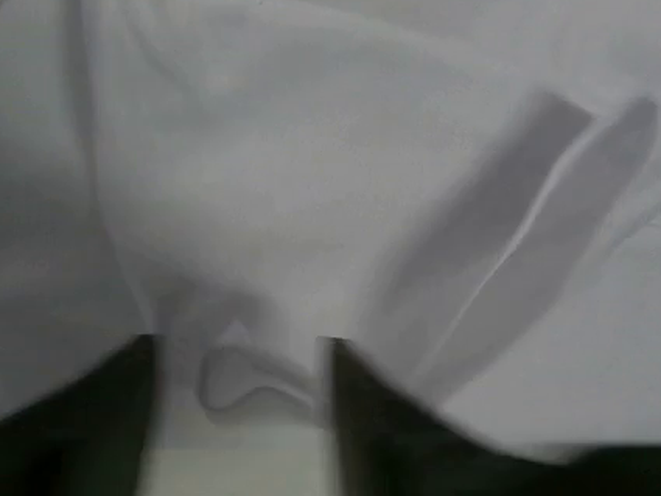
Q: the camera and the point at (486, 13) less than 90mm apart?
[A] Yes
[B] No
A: [B]
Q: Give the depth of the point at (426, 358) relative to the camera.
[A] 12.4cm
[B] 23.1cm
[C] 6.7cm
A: [B]
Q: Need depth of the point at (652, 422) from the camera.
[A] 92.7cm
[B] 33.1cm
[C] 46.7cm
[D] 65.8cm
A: [B]
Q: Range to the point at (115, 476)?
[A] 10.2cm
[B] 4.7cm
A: [A]
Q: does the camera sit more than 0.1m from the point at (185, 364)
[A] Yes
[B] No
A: [A]
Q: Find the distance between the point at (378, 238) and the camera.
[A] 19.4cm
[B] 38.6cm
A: [A]
